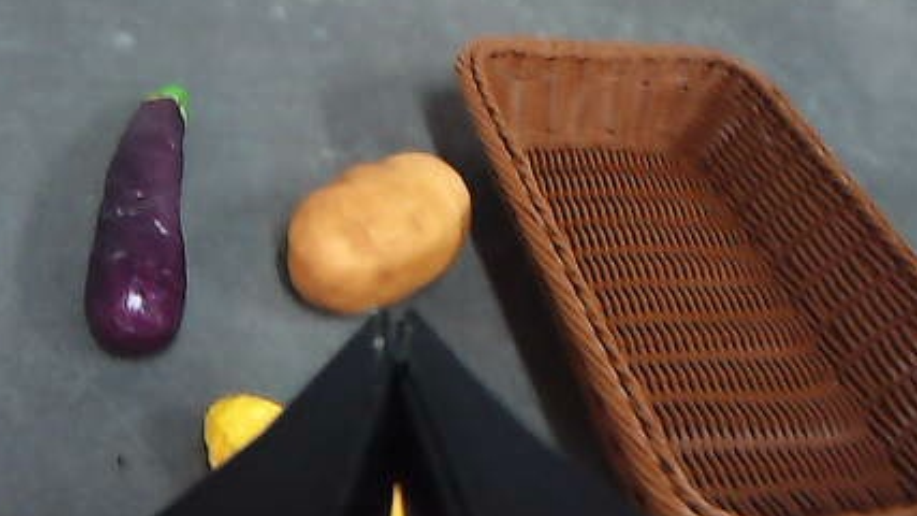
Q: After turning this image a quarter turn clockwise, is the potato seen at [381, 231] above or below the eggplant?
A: below
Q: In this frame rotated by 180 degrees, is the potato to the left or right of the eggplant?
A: left
